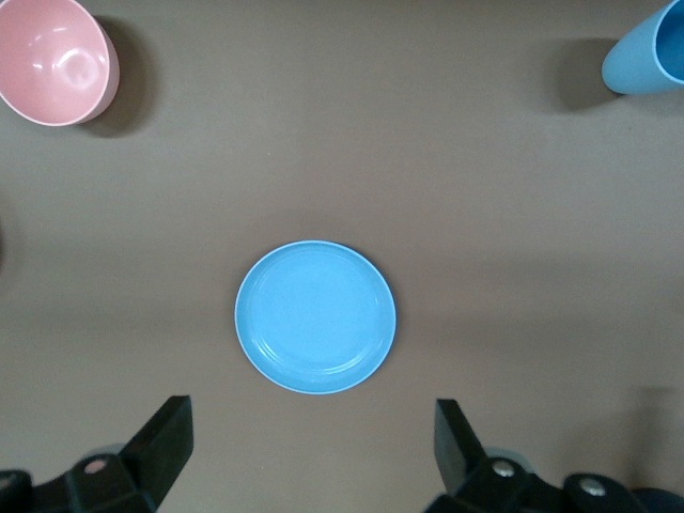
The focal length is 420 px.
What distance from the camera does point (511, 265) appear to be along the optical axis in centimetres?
50.4

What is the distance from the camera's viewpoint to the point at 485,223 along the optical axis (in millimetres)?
496

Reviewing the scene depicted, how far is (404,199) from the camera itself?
19.51 inches

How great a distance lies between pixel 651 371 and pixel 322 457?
17.55 inches

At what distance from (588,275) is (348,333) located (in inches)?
11.92

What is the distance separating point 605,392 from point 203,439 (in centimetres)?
54.4

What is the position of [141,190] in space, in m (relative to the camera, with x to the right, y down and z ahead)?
(-0.252, -0.084, 0.511)

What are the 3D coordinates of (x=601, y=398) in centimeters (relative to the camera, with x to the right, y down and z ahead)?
(33.3, 18.2, 53.3)

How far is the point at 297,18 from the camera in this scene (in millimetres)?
462

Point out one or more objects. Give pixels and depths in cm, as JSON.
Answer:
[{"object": "pink bowl", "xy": [53, 59], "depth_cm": 47.3}, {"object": "blue plate", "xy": [315, 316], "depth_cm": 52.6}]

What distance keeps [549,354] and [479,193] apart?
0.226 m

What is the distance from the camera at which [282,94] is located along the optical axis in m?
0.479

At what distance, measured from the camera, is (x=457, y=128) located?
1.562 ft

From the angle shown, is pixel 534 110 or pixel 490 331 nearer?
pixel 534 110

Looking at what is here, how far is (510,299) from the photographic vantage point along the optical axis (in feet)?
1.683

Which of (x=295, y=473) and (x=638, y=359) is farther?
(x=295, y=473)

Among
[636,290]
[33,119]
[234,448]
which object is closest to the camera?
[33,119]

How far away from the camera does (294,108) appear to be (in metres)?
0.481
